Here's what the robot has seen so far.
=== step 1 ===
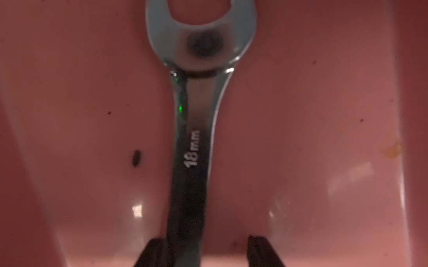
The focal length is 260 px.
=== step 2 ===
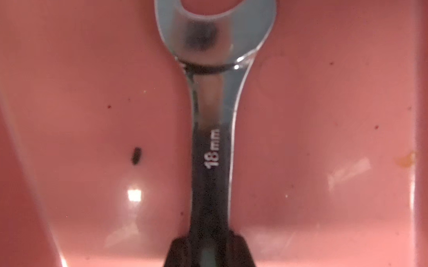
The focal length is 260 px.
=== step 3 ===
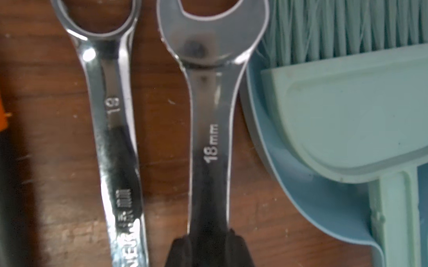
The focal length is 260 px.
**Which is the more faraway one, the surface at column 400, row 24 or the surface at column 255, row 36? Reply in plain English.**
Between the surface at column 400, row 24 and the surface at column 255, row 36, the more distant from the lens is the surface at column 400, row 24.

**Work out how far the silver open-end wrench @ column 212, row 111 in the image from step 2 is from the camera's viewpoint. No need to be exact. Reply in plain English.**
Relative to the camera, the silver open-end wrench @ column 212, row 111 in the image from step 2 sits at a depth of 0.08 metres.

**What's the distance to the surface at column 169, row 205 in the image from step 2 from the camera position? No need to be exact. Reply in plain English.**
The distance from the camera to the surface at column 169, row 205 in the image from step 2 comes out to 0.10 metres.

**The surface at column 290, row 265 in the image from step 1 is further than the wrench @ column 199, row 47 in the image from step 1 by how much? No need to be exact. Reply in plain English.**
Taking the wrench @ column 199, row 47 in the image from step 1 as the reference, the surface at column 290, row 265 in the image from step 1 is farther away by 0.03 metres.

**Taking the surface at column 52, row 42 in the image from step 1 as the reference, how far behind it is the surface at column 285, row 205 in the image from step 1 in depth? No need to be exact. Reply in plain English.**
The front-to-back separation from the surface at column 52, row 42 in the image from step 1 back to the surface at column 285, row 205 in the image from step 1 is 0.02 metres.

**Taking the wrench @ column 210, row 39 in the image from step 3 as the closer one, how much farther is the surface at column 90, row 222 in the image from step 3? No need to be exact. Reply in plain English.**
The surface at column 90, row 222 in the image from step 3 is farther from the camera than the wrench @ column 210, row 39 in the image from step 3 by 0.03 metres.

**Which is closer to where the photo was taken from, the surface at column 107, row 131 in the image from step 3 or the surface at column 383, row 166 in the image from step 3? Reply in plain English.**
Of the two, the surface at column 107, row 131 in the image from step 3 and the surface at column 383, row 166 in the image from step 3, the one nearest the camera is the surface at column 107, row 131 in the image from step 3.

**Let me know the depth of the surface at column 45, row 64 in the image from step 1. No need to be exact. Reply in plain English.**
Along the camera's viewing axis, the surface at column 45, row 64 in the image from step 1 is 0.09 metres out.

